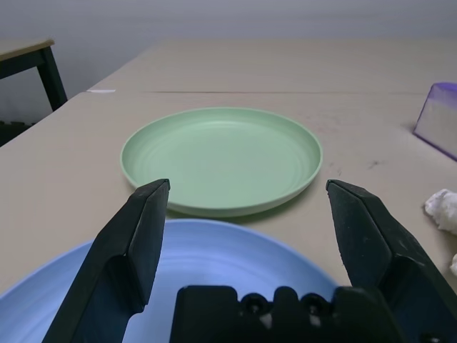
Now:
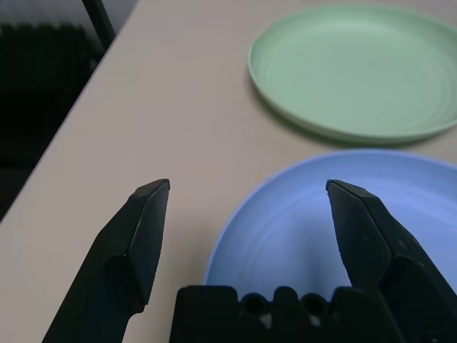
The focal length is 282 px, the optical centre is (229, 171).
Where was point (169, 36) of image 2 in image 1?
[82, 125]
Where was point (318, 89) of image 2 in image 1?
[189, 170]
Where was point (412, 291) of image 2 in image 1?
on the gripper
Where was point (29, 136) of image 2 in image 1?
out of view
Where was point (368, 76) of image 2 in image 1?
[237, 161]
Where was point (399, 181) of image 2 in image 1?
[224, 250]
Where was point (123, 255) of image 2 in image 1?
on the gripper
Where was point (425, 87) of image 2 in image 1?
[281, 170]
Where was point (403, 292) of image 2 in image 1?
on the gripper
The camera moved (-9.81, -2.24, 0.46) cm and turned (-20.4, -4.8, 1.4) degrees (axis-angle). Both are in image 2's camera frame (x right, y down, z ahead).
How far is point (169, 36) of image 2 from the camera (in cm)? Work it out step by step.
In image 1: (82, 125)
Lens distortion: small
With the camera's turn undone = (82, 125) rotated by (20.4, 4.8, -1.4) degrees = (92, 19)
Disparity in x = 92 − 169 = -77 px
Pixels from centre = 92 − 229 = -137 px
Depth = (focal length × move right − pixels from centre × move ahead) ÷ disparity = (282 × (-9.81) − (-137) × 0.46) ÷ (-77) = (-2766.42 − (-63.02)) ÷ (-77) = -2703.4 ÷ (-77) = 35.1 cm
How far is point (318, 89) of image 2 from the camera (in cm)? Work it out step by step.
In image 1: (189, 170)
Lens distortion: small
With the camera's turn undone = (189, 170) rotated by (20.4, 4.8, -1.4) degrees = (210, 66)
Disparity in x = 210 − 318 = -108 px
Pixels from centre = 210 − 229 = -19 px
Depth = (focal length × move right − pixels from centre × move ahead) ÷ disparity = (282 × (-9.81) − (-19) × 0.46) ÷ (-108) = (-2766.42 − (-8.74)) ÷ (-108) = -2757.68 ÷ (-108) = 25.5 cm
